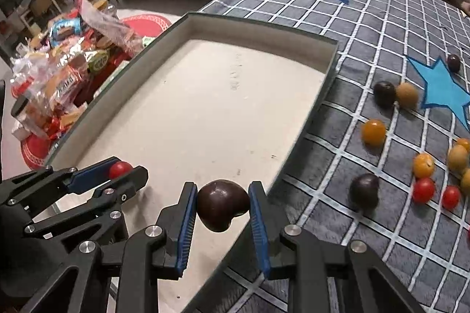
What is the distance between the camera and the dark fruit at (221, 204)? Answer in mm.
Somewhere near 104mm.
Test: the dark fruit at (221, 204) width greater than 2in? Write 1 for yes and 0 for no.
0
